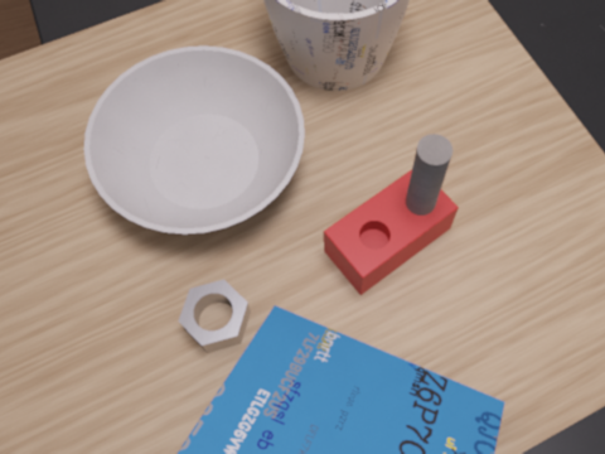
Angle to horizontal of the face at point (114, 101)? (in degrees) 62
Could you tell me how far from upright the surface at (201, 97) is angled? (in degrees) 50
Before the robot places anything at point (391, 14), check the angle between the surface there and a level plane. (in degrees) 85
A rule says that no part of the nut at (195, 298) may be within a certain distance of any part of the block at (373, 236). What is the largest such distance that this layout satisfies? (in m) 0.05
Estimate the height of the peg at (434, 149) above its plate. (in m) 0.06
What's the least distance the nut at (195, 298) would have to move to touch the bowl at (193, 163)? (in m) 0.03
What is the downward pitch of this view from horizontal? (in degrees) 66
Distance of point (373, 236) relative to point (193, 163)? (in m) 0.12
